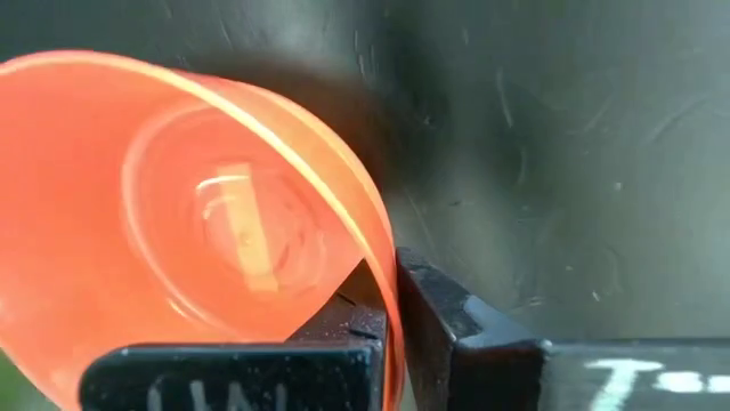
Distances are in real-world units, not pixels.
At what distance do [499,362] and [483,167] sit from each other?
0.095 metres

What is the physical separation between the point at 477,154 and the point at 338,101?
0.170 ft

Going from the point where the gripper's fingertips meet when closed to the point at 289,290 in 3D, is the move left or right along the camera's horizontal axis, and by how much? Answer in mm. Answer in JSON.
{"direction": "left", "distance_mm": 38}

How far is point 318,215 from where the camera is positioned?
12.9 cm

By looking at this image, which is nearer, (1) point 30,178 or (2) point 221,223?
(1) point 30,178

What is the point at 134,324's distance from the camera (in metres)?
0.126

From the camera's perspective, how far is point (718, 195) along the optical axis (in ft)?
0.427

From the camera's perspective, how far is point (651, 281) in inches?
5.63

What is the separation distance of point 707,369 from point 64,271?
0.491 ft

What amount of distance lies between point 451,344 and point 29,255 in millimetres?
122

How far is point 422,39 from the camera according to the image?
4.65 inches

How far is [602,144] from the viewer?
0.126 metres

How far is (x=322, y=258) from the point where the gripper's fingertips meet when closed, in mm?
35

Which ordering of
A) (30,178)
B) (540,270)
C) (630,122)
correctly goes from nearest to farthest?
1. (30,178)
2. (630,122)
3. (540,270)

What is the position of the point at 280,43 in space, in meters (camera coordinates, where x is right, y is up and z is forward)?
(-0.027, 0.052, 0.121)

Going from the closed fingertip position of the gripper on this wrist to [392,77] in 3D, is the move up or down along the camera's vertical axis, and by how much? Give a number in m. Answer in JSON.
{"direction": "up", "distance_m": 0.061}

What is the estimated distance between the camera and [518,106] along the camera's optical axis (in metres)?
0.124

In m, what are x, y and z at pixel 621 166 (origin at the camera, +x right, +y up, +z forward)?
(0.090, 0.013, 0.128)

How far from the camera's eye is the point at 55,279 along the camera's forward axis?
113 millimetres

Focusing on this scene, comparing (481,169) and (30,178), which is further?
(481,169)

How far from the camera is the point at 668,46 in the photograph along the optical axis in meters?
0.115

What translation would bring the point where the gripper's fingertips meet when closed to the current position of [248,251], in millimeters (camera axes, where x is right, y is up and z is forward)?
(-53, 1, 27)

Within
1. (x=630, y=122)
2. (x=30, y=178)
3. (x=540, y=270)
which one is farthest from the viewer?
(x=540, y=270)

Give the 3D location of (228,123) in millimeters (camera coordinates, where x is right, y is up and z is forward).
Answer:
(-42, 26, 118)

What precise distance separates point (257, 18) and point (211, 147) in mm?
44

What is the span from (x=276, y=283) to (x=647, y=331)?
152 mm

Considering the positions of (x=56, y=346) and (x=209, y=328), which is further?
(x=209, y=328)
